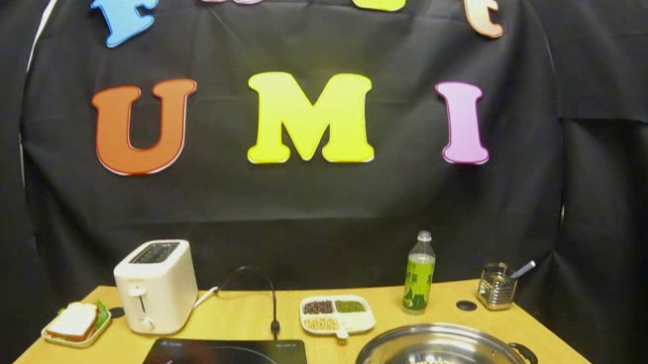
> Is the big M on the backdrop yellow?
Yes, the big M is yellow.
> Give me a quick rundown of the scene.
A wooden table stands in front of a black cloth backdrop with colorful letters on it. On the table are kitchen items, including a white toaster, a sandwich on a plate, a divided dish of beans or grains, a bottle, a metal pan and a flat black cooktop-like panel.
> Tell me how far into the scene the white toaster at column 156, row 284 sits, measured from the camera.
48.4cm.
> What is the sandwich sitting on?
The sandwich is on a small plate.
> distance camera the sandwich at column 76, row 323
41.8cm.
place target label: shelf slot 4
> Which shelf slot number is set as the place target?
The place target is shelf slot 4.
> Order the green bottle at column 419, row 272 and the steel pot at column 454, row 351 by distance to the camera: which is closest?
The steel pot.
